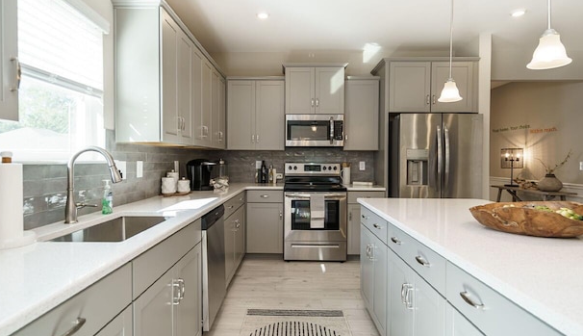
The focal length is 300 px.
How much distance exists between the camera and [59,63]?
1633 mm

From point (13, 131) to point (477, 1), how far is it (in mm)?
3673

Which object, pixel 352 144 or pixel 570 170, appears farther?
pixel 570 170

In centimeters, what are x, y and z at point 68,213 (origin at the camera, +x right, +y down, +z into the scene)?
(-112, 23, 149)

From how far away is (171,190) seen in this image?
8.74ft

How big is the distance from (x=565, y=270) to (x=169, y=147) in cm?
291

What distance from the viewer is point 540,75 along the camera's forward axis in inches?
161

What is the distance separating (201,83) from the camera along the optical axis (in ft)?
9.59

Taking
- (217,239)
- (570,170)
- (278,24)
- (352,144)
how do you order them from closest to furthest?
(217,239) → (278,24) → (352,144) → (570,170)

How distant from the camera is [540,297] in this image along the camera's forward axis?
71cm

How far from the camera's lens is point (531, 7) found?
9.86 ft

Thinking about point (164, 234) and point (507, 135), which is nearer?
point (164, 234)

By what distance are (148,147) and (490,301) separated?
2.49 metres

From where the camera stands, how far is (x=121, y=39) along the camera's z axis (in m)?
2.07

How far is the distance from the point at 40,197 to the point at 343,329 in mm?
2033

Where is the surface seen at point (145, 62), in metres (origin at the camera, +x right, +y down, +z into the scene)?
(-1.00, -0.73, 2.06)

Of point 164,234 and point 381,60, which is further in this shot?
point 381,60

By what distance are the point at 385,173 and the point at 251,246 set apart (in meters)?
1.85

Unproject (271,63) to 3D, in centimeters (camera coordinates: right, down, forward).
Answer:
(-28, -147, 422)

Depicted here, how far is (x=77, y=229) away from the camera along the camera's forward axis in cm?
146

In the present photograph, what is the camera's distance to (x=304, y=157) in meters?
4.21

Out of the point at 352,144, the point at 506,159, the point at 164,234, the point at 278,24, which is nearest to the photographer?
the point at 164,234

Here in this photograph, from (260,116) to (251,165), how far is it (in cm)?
72
